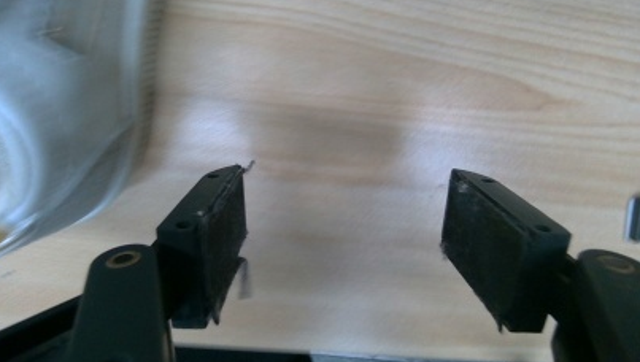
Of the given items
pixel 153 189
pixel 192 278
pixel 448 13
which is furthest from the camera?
pixel 153 189

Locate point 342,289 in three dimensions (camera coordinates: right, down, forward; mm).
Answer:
(10, 48, 153)

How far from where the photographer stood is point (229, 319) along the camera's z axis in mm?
160

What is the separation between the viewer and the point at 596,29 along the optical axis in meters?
0.111

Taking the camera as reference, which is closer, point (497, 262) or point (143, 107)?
point (497, 262)

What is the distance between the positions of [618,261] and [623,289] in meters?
0.010

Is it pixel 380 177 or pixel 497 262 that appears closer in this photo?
pixel 497 262

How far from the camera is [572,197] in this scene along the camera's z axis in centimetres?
13.7

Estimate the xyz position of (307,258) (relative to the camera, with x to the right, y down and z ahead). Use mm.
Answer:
(-5, 32, 146)

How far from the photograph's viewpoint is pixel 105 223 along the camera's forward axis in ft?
0.448

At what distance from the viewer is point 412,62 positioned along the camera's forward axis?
114 mm

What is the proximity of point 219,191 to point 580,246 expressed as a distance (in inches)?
5.95

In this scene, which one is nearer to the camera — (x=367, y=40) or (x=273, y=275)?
(x=367, y=40)

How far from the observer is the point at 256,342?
16.6 centimetres

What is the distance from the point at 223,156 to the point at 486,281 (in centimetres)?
9.3

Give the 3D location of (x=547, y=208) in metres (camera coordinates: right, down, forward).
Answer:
(0.091, 0.011, 0.139)

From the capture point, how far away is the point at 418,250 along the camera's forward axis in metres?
0.146

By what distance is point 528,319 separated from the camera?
73 millimetres

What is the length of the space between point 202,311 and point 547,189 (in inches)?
5.21

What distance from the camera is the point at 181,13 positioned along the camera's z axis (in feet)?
0.350

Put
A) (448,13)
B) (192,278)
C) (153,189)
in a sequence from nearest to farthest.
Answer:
1. (192,278)
2. (448,13)
3. (153,189)

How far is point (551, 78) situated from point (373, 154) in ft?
0.214

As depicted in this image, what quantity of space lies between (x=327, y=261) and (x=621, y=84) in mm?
124
